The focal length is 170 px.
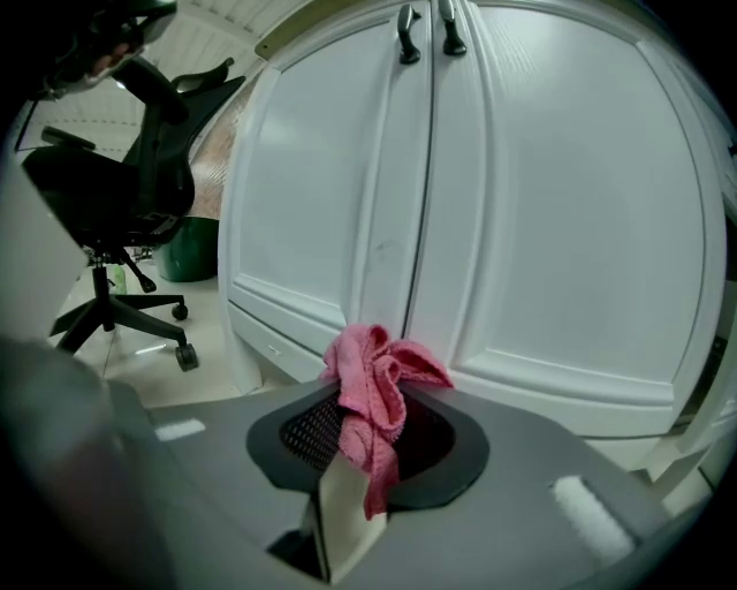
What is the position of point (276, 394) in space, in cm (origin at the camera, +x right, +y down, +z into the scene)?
(-4.4, 4.9, 7.0)

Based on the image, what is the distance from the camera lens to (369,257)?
11.2cm

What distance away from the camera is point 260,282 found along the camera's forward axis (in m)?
0.189

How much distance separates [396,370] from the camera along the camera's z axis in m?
0.096

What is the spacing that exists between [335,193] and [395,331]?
11.1cm

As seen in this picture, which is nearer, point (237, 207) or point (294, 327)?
point (294, 327)

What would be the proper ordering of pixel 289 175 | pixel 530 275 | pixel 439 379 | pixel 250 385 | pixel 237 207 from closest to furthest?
1. pixel 530 275
2. pixel 439 379
3. pixel 289 175
4. pixel 237 207
5. pixel 250 385

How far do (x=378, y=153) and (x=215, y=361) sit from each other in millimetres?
591

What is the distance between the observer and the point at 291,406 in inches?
2.47

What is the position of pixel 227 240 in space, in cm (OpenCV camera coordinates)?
(-22.3, -8.0, 22.2)

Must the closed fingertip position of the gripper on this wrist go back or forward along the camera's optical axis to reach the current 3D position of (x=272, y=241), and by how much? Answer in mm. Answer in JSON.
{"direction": "forward", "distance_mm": 62}

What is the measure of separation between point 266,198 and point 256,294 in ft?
0.373

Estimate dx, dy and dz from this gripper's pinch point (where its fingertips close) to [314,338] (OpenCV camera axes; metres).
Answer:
(-0.040, -0.013, 0.036)

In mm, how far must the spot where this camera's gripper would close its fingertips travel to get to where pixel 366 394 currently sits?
22

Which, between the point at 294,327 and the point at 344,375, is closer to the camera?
the point at 344,375

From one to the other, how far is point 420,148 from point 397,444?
176 millimetres

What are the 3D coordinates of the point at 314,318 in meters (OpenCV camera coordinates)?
(-0.046, 0.023, 0.140)

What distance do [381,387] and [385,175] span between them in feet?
0.418

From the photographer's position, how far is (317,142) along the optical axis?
0.412ft

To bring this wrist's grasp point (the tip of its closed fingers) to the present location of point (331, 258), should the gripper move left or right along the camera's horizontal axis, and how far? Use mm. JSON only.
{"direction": "left", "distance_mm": 23}

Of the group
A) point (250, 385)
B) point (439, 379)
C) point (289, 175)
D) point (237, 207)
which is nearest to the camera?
point (439, 379)

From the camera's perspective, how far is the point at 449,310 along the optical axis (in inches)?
3.59

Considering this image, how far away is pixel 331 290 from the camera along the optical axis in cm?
13.5

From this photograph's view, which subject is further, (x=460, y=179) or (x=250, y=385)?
(x=250, y=385)

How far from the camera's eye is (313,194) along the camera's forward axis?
0.134 m

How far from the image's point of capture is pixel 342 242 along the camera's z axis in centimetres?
12.4

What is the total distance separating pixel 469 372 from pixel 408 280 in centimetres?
6.8
